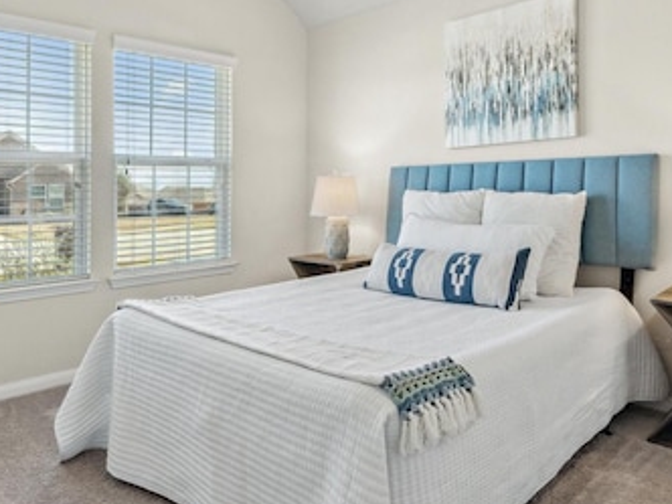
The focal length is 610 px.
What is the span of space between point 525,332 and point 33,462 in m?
2.01

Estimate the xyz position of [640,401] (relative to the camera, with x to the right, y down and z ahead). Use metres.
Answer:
(1.46, 0.71, 3.16)

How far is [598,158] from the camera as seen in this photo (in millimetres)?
3251

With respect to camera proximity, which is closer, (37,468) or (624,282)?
(37,468)

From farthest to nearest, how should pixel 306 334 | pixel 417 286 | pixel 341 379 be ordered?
1. pixel 417 286
2. pixel 306 334
3. pixel 341 379

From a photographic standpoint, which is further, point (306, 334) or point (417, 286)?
point (417, 286)

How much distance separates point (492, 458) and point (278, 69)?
3.36 m

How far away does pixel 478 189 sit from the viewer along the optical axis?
3.64 meters

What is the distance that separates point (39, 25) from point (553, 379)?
9.98 feet

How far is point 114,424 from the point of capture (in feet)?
7.75

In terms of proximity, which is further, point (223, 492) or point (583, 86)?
point (583, 86)

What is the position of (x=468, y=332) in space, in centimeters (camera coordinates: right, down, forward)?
(48, 29, 231)

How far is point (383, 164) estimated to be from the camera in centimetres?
428

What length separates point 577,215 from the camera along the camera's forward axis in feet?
10.4

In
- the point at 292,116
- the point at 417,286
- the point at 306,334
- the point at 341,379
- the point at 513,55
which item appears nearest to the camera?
the point at 341,379

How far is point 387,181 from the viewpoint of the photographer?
4.27 meters

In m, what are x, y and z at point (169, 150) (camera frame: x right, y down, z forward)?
(-1.09, -0.66, 3.87)

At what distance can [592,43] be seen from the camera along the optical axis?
326cm

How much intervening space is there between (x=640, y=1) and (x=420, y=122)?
4.68 ft

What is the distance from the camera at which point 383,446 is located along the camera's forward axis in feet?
5.14

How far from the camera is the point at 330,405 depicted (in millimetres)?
1677

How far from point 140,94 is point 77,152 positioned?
57 cm

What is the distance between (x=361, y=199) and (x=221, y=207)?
3.31 ft
